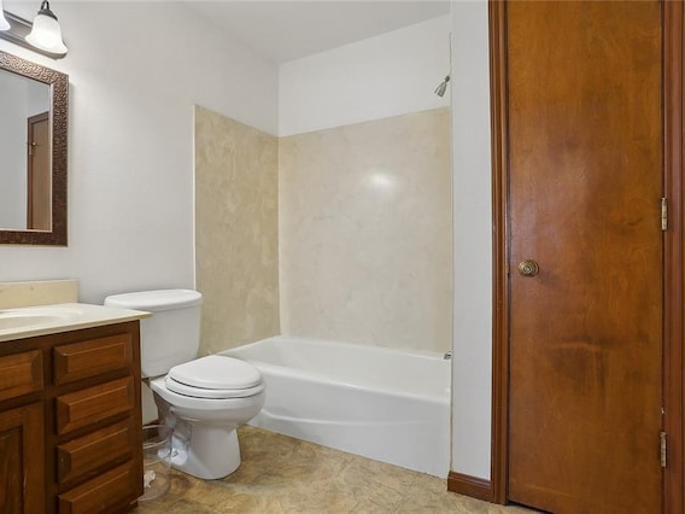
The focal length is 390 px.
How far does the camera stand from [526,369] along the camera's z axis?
1.48 m

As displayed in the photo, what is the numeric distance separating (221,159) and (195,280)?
0.77m

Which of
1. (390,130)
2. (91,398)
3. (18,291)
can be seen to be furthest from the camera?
(390,130)

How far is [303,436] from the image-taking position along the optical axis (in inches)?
81.1

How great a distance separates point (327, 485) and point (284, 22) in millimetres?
2542

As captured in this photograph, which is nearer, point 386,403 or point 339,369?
point 386,403

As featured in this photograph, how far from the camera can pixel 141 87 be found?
202cm

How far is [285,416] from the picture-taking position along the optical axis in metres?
2.12

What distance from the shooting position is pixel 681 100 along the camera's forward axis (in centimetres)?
125

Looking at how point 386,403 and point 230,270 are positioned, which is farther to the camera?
point 230,270

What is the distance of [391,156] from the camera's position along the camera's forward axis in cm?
253

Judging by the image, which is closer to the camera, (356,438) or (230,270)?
(356,438)

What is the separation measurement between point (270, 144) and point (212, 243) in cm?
91

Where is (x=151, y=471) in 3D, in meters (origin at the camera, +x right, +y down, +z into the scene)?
(-0.85, 0.95, 1.73)

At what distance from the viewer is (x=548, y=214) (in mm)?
1444

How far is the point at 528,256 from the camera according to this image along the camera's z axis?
1.48 m

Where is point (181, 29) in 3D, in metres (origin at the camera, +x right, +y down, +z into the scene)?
(-0.92, -1.29, 2.22)

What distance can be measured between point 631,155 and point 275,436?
204cm

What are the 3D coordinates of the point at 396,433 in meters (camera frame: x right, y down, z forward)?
(0.25, 0.82, 1.82)

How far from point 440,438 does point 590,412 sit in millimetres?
611

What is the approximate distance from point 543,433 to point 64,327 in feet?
5.50

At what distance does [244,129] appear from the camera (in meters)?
2.62

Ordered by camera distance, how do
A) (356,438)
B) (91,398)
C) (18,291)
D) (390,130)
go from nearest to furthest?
1. (91,398)
2. (18,291)
3. (356,438)
4. (390,130)
